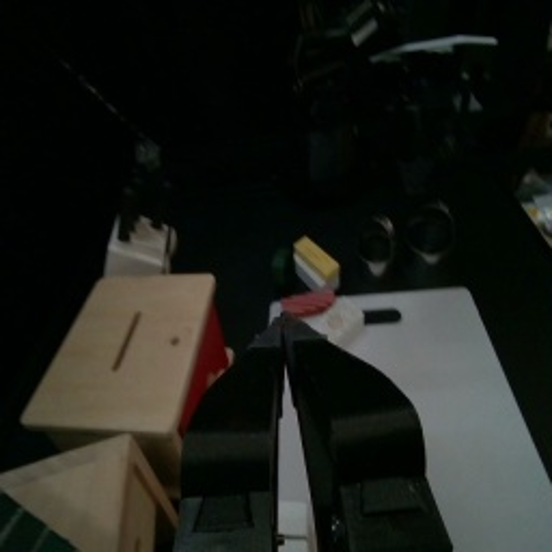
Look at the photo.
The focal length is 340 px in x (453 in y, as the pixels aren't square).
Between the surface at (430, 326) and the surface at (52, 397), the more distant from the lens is the surface at (430, 326).
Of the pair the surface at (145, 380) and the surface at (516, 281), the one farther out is the surface at (516, 281).
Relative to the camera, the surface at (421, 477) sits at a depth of 72 mm.
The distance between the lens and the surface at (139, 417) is 285 mm.
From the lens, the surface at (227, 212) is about 647 mm away.
